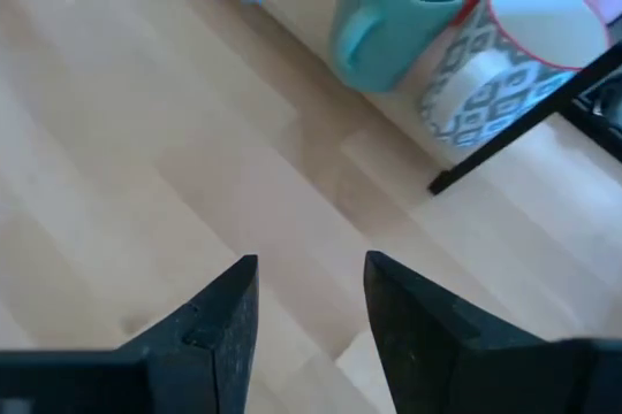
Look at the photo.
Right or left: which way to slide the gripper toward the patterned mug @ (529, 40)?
right
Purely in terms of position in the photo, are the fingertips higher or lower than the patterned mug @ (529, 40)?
lower
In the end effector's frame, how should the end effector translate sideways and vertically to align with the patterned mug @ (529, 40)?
right: 14.0 cm / up: 7.2 cm
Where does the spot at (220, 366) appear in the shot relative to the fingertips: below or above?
below
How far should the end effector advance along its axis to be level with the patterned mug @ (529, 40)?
14.7 cm
